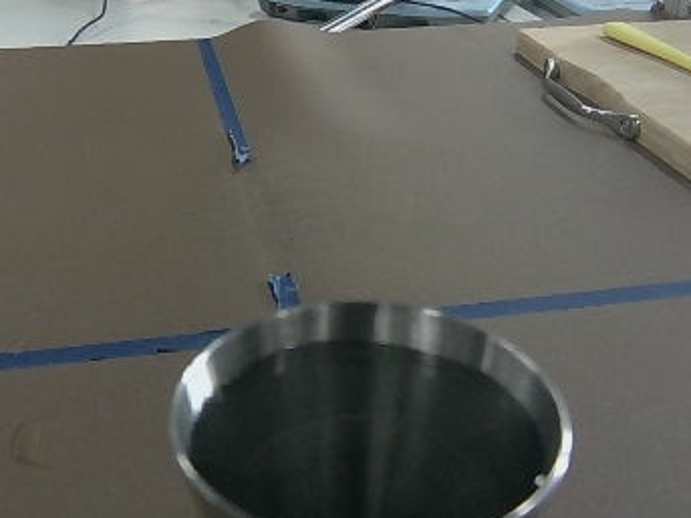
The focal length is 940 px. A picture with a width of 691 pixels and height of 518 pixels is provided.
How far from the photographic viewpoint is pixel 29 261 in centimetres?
38.8

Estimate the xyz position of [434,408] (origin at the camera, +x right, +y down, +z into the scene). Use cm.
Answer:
(1.3, 2.2, 14.5)

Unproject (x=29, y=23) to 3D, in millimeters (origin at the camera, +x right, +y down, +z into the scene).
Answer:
(-393, -293, 1133)

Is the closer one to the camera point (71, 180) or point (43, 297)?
point (43, 297)

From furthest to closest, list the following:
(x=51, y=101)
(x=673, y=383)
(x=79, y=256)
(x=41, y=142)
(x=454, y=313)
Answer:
(x=51, y=101) → (x=41, y=142) → (x=79, y=256) → (x=454, y=313) → (x=673, y=383)

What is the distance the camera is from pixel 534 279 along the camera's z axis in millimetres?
381

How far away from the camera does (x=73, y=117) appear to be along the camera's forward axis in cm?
53.8

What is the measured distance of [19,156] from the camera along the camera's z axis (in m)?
0.485

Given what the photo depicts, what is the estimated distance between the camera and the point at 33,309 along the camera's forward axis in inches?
14.00

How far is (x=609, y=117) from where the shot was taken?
520 millimetres

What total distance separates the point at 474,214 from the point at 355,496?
0.293 m

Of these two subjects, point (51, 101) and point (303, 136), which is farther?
point (51, 101)

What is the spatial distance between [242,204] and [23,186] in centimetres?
11.1

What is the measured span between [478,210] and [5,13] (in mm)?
938

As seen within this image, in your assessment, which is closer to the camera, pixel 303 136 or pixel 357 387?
pixel 357 387

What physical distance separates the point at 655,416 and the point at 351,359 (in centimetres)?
19.1

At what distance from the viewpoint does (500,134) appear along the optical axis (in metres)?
0.521

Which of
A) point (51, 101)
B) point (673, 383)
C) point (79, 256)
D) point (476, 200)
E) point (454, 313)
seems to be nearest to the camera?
point (673, 383)

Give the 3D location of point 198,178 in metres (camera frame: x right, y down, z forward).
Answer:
(-0.073, -0.040, 0.462)

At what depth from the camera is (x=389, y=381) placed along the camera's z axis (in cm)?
14.6

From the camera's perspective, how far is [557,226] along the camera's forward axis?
16.62 inches

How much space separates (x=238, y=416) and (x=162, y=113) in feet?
1.407

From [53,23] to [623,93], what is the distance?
821mm
